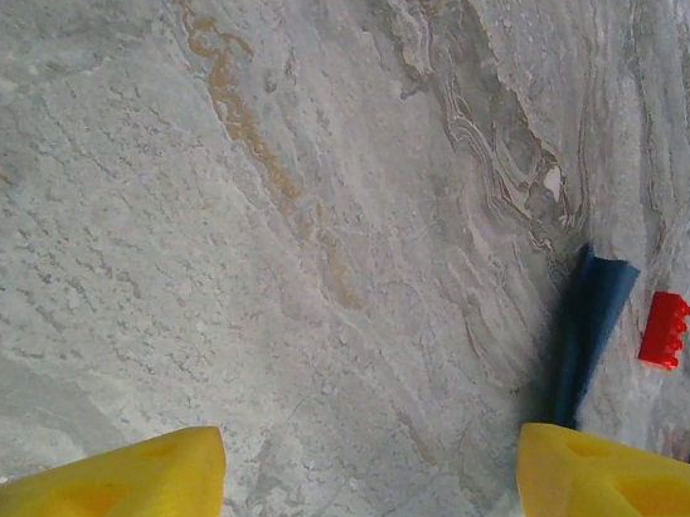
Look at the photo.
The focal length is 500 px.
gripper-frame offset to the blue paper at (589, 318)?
139 mm to the right, 91 mm down and 198 mm forward
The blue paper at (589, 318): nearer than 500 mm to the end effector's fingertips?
Yes
